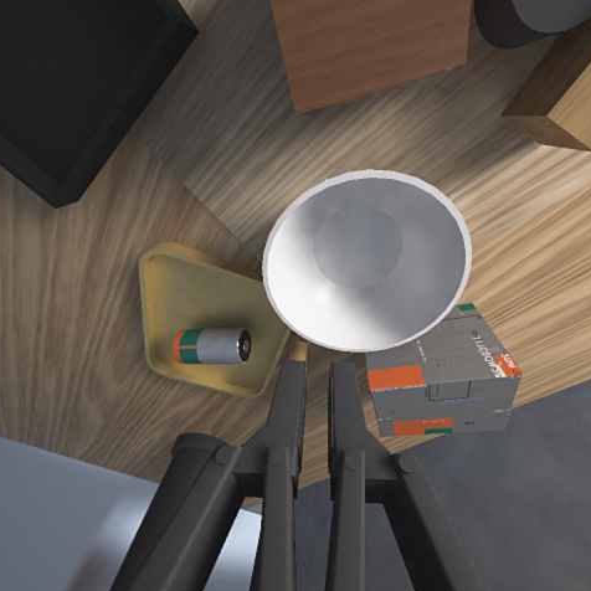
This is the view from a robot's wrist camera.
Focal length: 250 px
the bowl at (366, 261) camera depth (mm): 187
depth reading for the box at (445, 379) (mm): 152
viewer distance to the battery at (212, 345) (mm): 224
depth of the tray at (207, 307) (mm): 237
